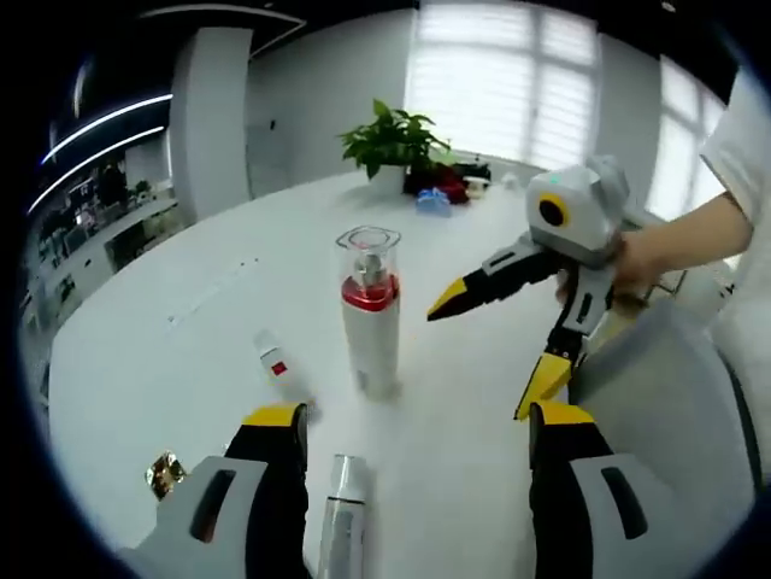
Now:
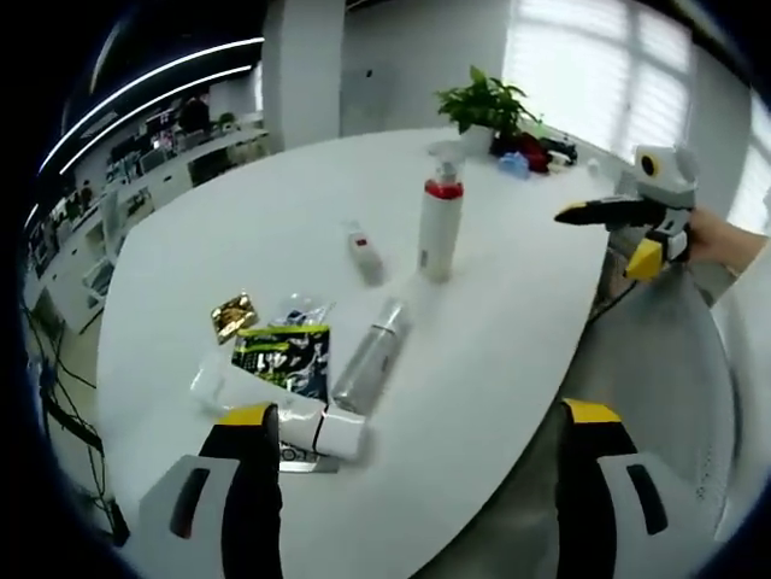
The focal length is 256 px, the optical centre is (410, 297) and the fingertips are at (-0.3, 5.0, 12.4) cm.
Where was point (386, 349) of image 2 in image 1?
[358, 522]
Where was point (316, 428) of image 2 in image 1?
out of view
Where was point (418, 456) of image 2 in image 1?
out of view
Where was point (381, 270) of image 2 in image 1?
[312, 404]
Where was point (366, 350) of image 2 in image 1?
[330, 532]
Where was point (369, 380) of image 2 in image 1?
[349, 561]
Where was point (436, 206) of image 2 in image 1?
[366, 319]
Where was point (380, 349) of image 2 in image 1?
[349, 525]
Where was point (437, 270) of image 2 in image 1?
[382, 388]
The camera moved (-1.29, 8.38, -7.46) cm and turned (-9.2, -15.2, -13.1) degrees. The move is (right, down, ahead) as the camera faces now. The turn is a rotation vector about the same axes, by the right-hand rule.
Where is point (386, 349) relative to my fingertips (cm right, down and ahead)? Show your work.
Same point in image 1: (358, 522)
Lens distortion: too large to triangulate
Depth by eye: about 23.6 cm
Right of the camera = (x - centre x) * depth / focal length = (386 - 410) * 23.6 / 256 = -2.2 cm
Down from the camera = (y - centre y) * depth / focal length = (349 - 297) * 23.6 / 256 = 4.8 cm
Offset = (right, down, depth) - fingertips = (-2.2, 4.8, 23.6) - (-0.3, 5.0, 12.4) = (-1.9, -0.2, 11.2) cm
Is that point where the fingertips would close? no
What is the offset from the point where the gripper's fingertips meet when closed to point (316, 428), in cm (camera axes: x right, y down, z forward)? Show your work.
Same point in image 1: out of view, so can't triangulate
Depth by eye: about 17.0 cm
Right of the camera: about -7.4 cm
Down from the camera: about 10.2 cm
Offset = (right, down, depth) - fingertips = (-7.4, 10.2, 17.0) - (-0.3, 5.0, 12.4) = (-7.1, 5.2, 4.6) cm
Is that point where the fingertips would close? no
